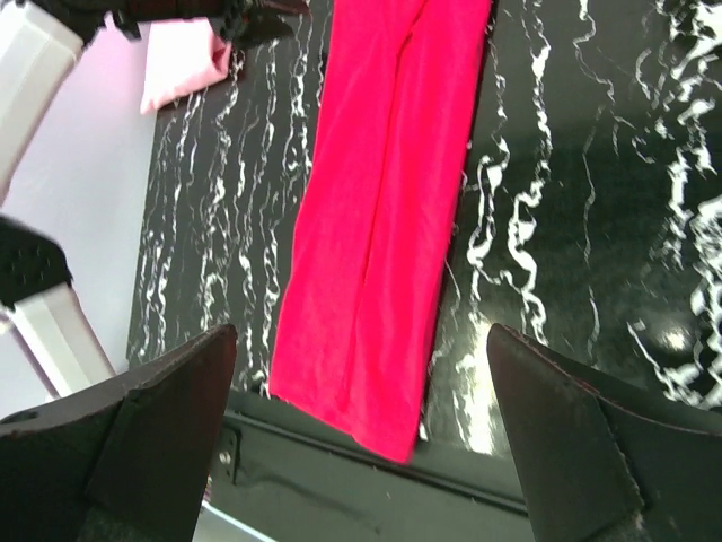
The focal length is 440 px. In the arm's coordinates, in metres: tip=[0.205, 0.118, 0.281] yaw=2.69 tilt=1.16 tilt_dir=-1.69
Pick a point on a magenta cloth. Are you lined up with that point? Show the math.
Magenta cloth: at (375, 225)
Spot straight below the gripper: (565, 344)
Error right in the image ≈ -0.187 m
Error up in the image ≈ 0.135 m
Image right, in the arm's axes = (cos(yaw), sin(yaw)) = (cos(2.69), sin(2.69)) = (-0.900, 0.436)
Image up, in the arm's axes = (-sin(yaw), cos(yaw)) = (-0.436, -0.900)
Move = error right × image right + error up × image up = -0.187 × (-0.900, 0.436) + 0.135 × (-0.436, -0.900) = (0.109, -0.203) m
Target = tip + move = (0.205, 0.118) + (0.109, -0.203) = (0.314, -0.085) m
Distance to move = √(0.109² + (-0.203)²) = 0.230 m
Lined up (within 0.02 m)? 0.230 ≥ 0.02, so no
